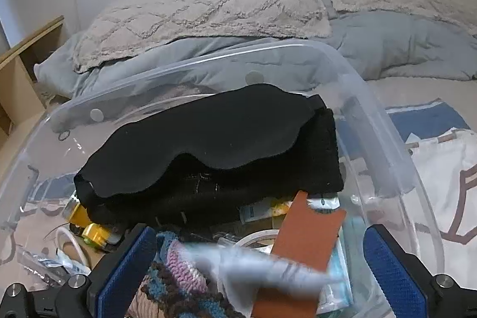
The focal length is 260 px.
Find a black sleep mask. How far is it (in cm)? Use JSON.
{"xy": [211, 155], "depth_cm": 20.1}
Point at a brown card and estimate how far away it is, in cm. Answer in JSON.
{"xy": [306, 236], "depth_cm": 19.1}
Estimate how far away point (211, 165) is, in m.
0.19
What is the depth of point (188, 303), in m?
0.16
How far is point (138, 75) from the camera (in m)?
0.27
